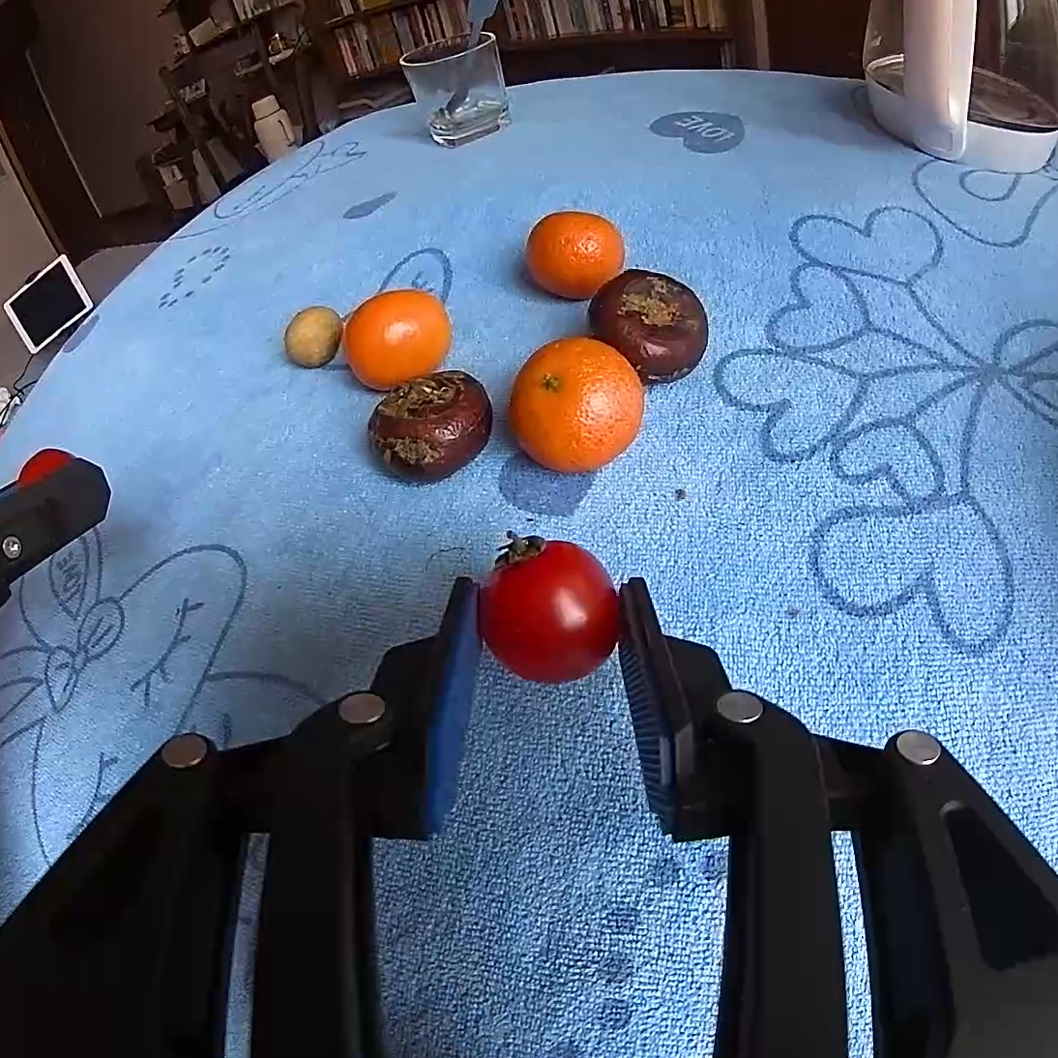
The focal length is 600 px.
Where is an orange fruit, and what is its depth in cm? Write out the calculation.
Location: (575, 401)
Endpoints: (527, 453), (623, 357)
Size in the image = √((623 - 527)² + (453 - 357)²) = 136 px
Actual size ≈ 3.9 cm
Depth = focal length · actual size / size in the image = 600 · 3.9 / 136 = 17.2 cm
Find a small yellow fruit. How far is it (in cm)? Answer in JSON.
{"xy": [311, 336], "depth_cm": 23.5}
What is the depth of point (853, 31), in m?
1.308
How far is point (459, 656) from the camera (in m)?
0.094
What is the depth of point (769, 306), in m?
0.211
